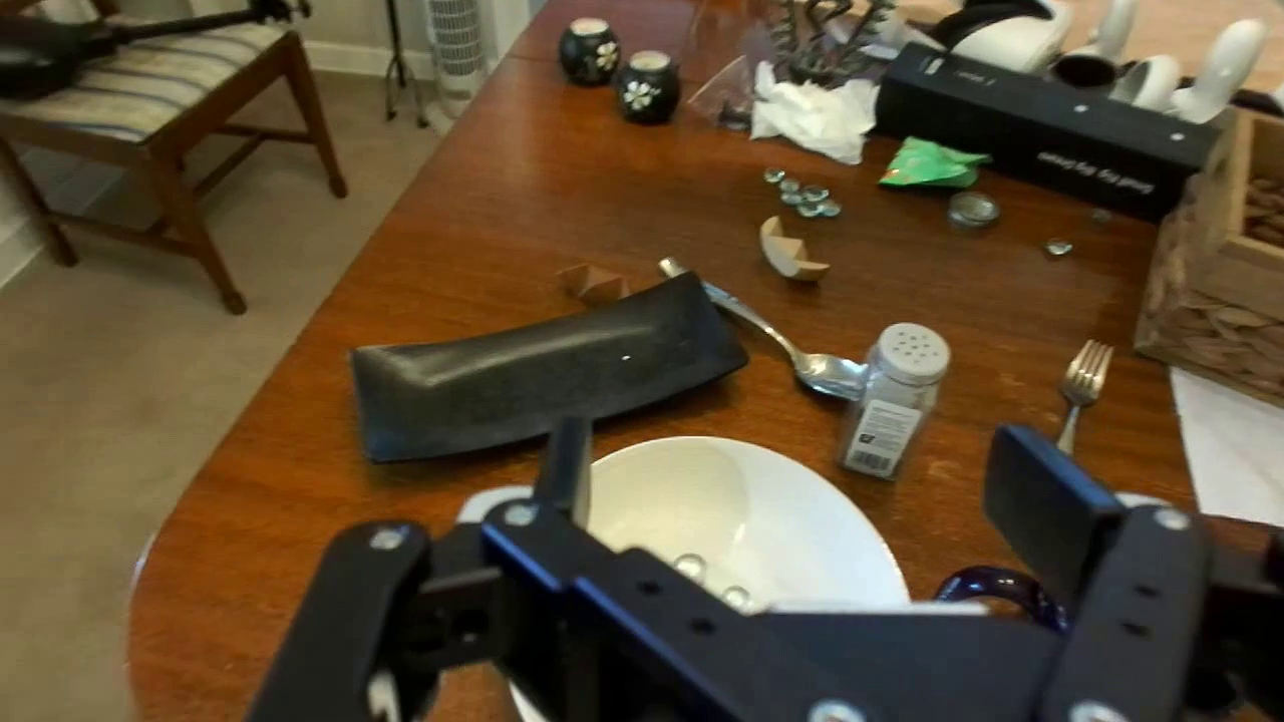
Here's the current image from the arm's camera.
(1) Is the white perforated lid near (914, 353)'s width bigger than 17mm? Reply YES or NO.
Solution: YES
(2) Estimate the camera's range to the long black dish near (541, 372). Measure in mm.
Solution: Around 509mm.
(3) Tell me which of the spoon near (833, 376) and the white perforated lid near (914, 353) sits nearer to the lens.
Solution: The closer one is the white perforated lid.
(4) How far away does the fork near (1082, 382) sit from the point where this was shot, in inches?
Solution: 21.6in.
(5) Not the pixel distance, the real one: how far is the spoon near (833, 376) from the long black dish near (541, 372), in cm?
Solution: Around 20.8cm.
